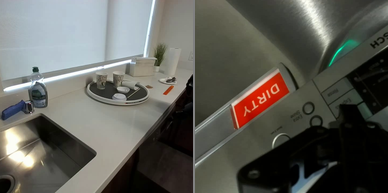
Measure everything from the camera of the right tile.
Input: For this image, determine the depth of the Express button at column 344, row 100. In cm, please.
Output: Around 17.8 cm.
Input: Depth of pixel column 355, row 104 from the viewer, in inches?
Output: Looks like 6.3 in.
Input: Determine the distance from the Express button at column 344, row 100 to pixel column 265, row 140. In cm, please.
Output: That's roughly 9.2 cm.
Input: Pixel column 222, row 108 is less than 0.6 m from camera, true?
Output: Yes
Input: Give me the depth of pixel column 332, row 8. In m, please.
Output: Roughly 0.250 m.
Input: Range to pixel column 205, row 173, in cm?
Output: 23.8 cm, roughly.
